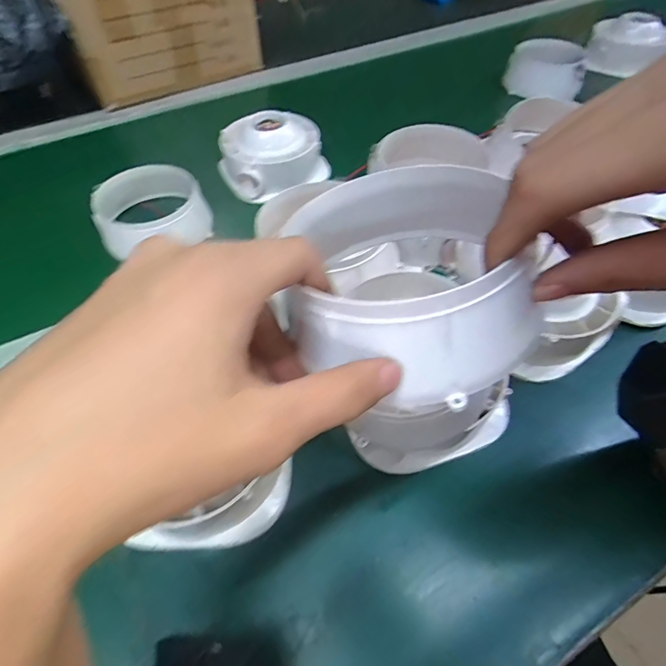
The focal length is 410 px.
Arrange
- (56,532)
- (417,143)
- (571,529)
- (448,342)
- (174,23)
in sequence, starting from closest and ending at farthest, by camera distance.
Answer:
(56,532)
(448,342)
(571,529)
(417,143)
(174,23)

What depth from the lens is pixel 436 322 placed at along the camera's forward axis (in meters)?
0.15

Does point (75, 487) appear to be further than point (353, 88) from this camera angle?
No

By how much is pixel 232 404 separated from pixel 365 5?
5.341ft

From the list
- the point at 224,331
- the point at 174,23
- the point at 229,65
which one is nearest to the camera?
the point at 224,331

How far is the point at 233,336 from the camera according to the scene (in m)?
0.12

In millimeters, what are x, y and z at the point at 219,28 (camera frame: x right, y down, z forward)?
(-187, -501, 670)

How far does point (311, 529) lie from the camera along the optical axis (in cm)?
32.7

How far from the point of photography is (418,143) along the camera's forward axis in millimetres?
429

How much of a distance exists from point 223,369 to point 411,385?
8.1 centimetres

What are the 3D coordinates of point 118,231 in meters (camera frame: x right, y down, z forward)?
(-0.239, -0.113, 0.452)

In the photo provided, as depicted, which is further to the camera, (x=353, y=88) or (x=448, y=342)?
(x=353, y=88)

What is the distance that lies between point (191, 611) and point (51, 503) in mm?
230

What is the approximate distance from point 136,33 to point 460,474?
0.75 m

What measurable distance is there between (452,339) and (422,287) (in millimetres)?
157

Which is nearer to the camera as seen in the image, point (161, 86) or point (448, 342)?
point (448, 342)

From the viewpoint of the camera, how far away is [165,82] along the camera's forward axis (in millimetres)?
673

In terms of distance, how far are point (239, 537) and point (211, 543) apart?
19mm

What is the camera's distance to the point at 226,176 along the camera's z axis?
552 mm

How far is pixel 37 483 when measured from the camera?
3.46 inches

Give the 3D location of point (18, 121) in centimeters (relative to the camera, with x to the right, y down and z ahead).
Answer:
(-49.7, -33.4, 64.2)

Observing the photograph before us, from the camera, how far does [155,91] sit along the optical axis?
2.208ft

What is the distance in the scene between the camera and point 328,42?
1.53 meters
